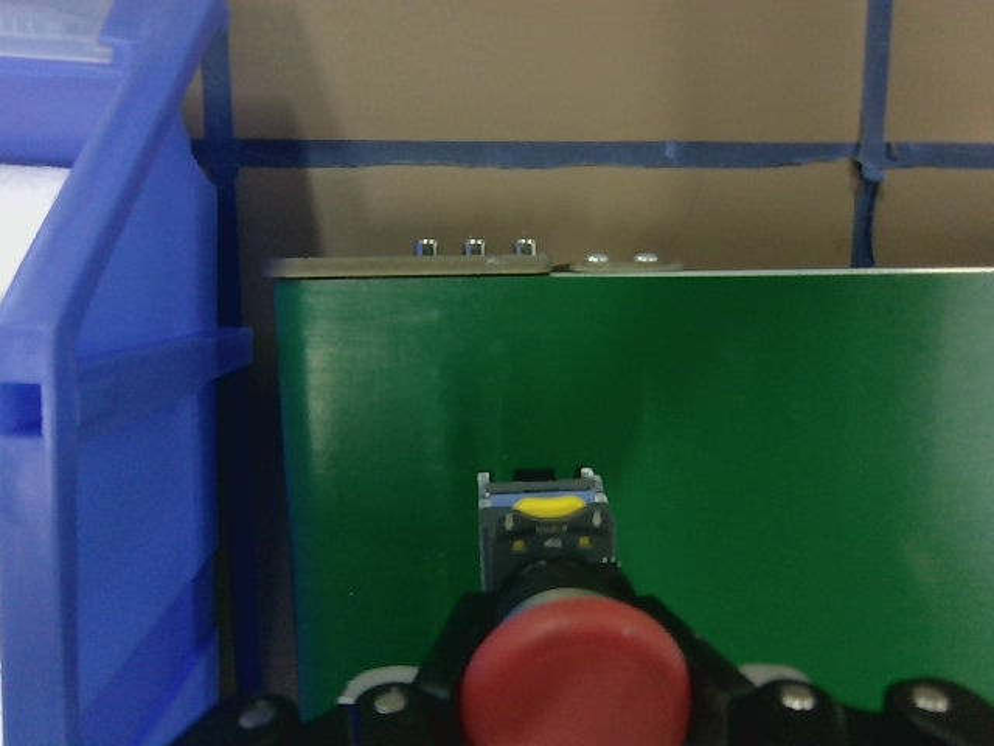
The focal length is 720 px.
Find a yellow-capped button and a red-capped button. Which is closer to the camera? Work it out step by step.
Yellow-capped button: at (544, 508), depth ≈ 14.7 cm
Red-capped button: at (578, 672), depth ≈ 10.6 cm
Compare the depths: 10.6 < 14.7
Answer: red-capped button
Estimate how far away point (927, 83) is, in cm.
27.7
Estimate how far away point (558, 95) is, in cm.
26.8
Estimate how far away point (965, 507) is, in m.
0.227
